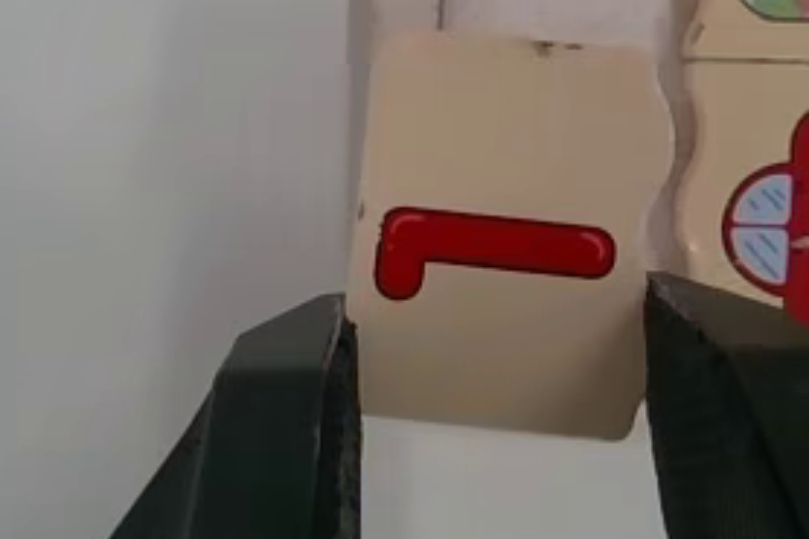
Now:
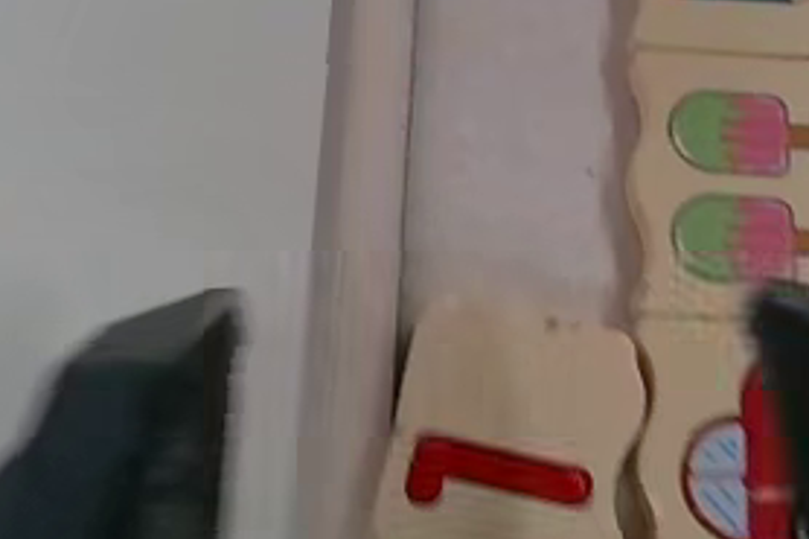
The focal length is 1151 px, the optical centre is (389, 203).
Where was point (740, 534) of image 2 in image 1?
[780, 283]
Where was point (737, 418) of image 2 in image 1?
[786, 165]
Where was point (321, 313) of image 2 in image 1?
[358, 62]
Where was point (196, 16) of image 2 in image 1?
out of view
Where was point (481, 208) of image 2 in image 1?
out of view
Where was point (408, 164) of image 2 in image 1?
out of view
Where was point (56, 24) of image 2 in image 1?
out of view
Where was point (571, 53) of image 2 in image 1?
out of view
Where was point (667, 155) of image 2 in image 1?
out of view
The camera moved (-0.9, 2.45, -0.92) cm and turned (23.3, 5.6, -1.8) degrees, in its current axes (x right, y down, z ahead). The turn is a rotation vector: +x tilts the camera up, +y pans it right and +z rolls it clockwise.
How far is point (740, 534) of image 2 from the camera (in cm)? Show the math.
In image 1: (780, 283)
Lens distortion: small
With the camera's turn undone = (780, 283) rotated by (-23.3, -5.6, 1.8) degrees = (685, 799)
Parallax in y = 799 − 534 = 265 px
Pixels from centre = 799 − 203 = 596 px
Depth = (focal length × move down − pixels from centre × move ahead) / parallax = (1151 × 2.45 − 596 × (-0.92)) / 265 = (2819.95 − (-548.32)) / 265 = 3368.27 / 265 = 12.7 cm
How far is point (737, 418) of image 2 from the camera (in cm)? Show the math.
In image 1: (786, 165)
Lens distortion: small
With the camera's turn undone = (786, 165) rotated by (-23.3, -5.6, 1.8) degrees = (680, 660)
Parallax in y = 660 − 418 = 242 px
Pixels from centre = 660 − 203 = 457 px
Depth = (focal length × move down − pixels from centre × move ahead) / parallax = (1151 × 2.45 − 457 × (-0.92)) / 242 = (2819.95 − (-420.44)) / 242 = 3240.39 / 242 = 13.4 cm
